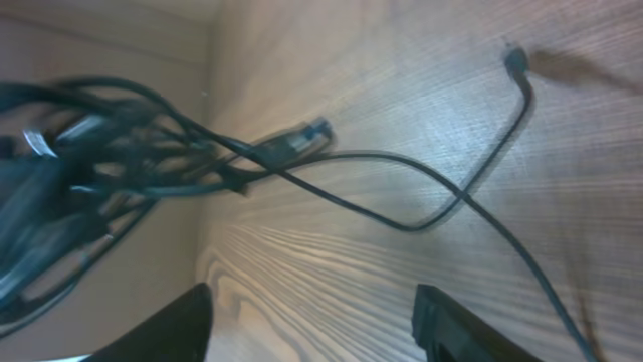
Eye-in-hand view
[INFO] pixel (219, 322) observed depth (mm): 584
[INFO] pixel (512, 65) observed depth (mm): 171
[INFO] pixel (41, 55) observed depth (mm): 669
[INFO] pixel (289, 259) observed depth (mm): 370
[INFO] pixel (496, 286) observed depth (mm): 170
[INFO] pixel (31, 70) observed depth (mm): 659
[INFO] pixel (609, 47) depth estimate (mm): 138
